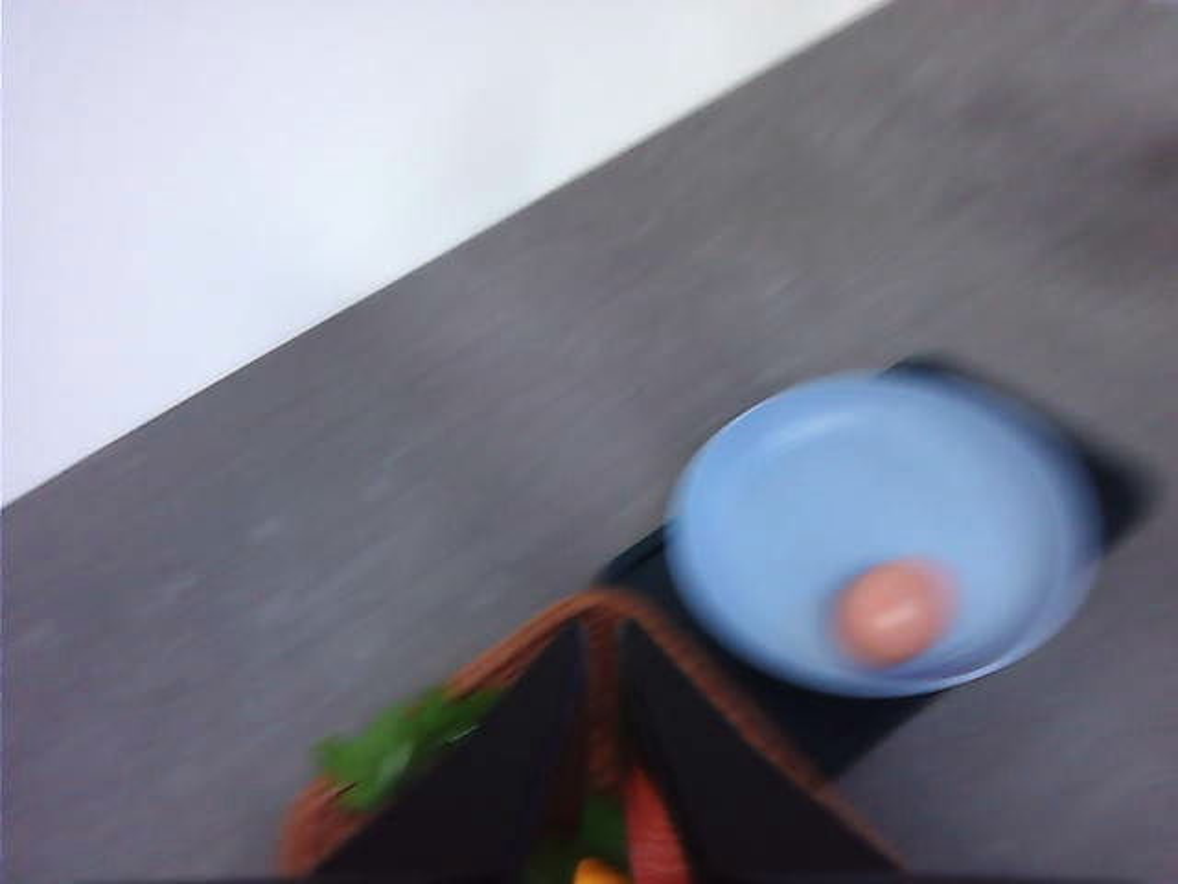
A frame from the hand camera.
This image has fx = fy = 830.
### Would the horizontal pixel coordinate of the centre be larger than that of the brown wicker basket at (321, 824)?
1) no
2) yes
2

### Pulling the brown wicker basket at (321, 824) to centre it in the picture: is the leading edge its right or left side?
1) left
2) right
2

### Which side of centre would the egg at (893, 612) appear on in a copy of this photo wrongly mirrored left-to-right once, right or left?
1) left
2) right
1

